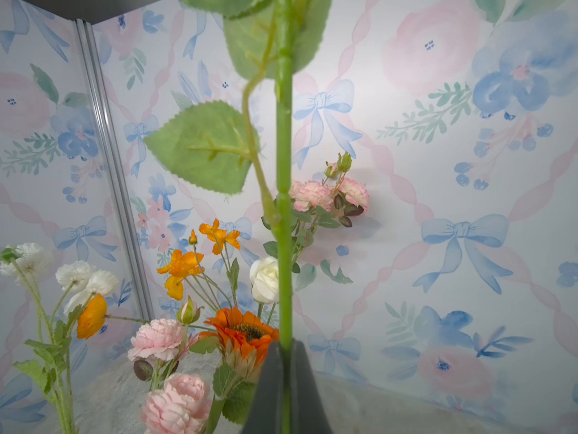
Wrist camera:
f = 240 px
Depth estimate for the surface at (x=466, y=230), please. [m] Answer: 0.49 metres.
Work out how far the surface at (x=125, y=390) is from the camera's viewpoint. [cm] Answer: 66 centimetres.
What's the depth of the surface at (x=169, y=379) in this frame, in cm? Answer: 28 centimetres.
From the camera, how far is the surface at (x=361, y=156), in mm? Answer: 532 millimetres.
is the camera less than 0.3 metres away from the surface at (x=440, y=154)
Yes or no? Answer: No.
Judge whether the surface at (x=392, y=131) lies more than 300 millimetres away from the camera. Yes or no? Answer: Yes.
